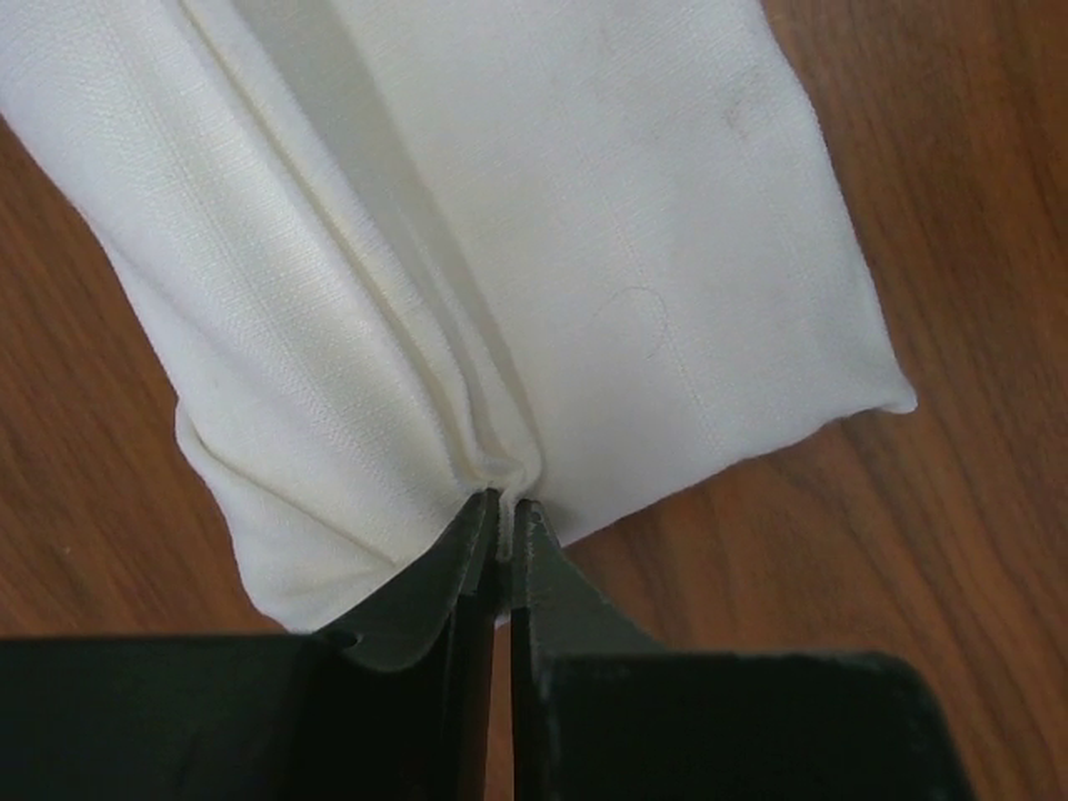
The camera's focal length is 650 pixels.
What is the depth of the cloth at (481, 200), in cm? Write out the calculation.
True span ≈ 15.5 cm
Edge pixels: (142, 321), (800, 88)
Span in the image = √((800 - 142)² + (321 - 88)²) = 698 px
Distance = focal length · true span / span in the image = 650 · 15.5 / 698 = 14.4 cm
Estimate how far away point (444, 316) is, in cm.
14.7
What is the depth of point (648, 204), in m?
0.141
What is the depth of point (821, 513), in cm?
16.4
